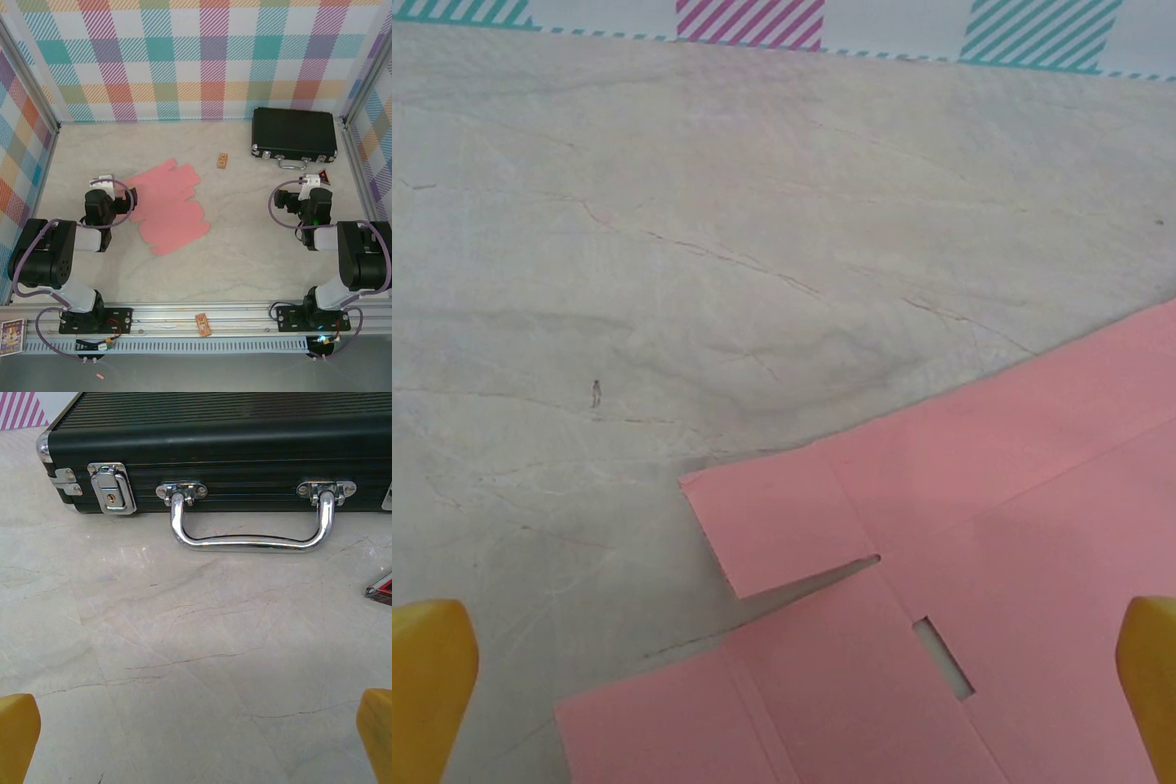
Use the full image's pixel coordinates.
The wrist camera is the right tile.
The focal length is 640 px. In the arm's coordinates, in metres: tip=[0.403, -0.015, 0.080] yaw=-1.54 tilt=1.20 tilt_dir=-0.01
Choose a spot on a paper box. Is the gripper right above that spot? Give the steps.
Paper box: at (1061, 539)
Spot straight below the gripper: (768, 747)
Gap right in the image ≈ 0.081 m
Gap up in the image ≈ 0.052 m
Image right, in the arm's axes = (cos(yaw), sin(yaw)) = (cos(-1.54), sin(-1.54)) = (0.031, -1.000)
Image up, in the arm's axes = (-sin(yaw), cos(yaw)) = (1.000, 0.031)
Move = gap right × image right + gap up × image up = 0.081 × (0.031, -1.000) + 0.052 × (1.000, 0.031) = (0.055, -0.079) m
New position = tip + move = (0.403, -0.015) + (0.055, -0.079) = (0.458, -0.094) m
Distance to move = √(0.055² + (-0.079)²) = 0.096 m
Lined up (within 0.02 m)? 0.096 ≥ 0.02, so no
